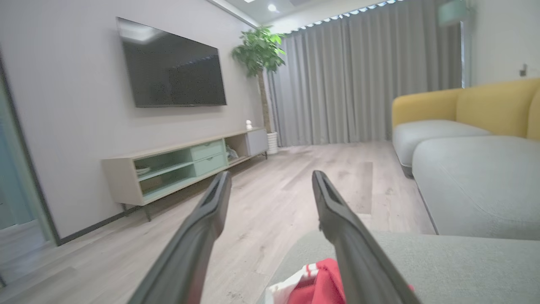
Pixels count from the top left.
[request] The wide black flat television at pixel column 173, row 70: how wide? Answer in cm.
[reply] 72.0cm wide.
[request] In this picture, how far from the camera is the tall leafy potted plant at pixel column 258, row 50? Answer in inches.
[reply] About 116.4in.
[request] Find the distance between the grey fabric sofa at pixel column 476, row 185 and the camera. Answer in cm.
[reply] The camera is 62.1cm from the grey fabric sofa at pixel column 476, row 185.
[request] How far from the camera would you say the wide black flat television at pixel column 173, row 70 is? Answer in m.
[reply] Roughly 2.014m from the viewpoint.
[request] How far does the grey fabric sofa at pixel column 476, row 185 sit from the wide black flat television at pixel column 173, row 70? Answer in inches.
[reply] approx 92.2in
